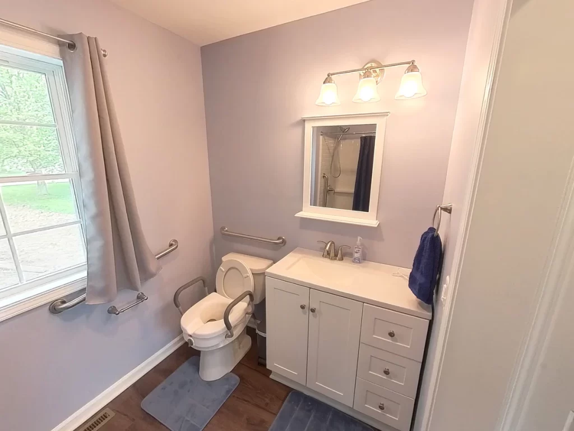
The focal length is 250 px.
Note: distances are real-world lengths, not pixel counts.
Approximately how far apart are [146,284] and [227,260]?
58cm

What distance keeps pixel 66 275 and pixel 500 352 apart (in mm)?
1945

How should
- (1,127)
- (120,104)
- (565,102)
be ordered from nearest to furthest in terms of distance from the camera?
1. (565,102)
2. (1,127)
3. (120,104)

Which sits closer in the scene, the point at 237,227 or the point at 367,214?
the point at 367,214

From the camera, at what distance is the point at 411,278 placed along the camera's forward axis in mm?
1255

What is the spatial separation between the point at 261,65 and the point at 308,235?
125 cm

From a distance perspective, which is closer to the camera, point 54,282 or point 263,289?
point 54,282

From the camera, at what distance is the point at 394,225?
1.58m

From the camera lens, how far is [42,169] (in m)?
1.30

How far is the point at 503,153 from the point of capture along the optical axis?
556mm

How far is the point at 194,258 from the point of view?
2135 mm

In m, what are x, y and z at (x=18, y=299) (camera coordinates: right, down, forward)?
(-1.27, 0.40, 1.18)

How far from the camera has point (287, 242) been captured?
1957 mm

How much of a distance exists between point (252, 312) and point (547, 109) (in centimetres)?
183

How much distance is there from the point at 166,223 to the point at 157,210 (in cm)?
12

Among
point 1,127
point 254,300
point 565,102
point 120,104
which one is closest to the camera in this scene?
point 565,102

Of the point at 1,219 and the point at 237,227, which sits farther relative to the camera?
the point at 237,227

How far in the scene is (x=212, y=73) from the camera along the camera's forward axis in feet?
6.33

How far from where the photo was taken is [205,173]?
2.13 m

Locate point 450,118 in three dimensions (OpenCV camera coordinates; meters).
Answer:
(0.86, -0.51, 1.32)

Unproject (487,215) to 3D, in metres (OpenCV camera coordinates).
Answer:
(0.47, 0.00, 0.59)

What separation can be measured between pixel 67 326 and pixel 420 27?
97.6 inches

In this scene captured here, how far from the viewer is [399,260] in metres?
1.61
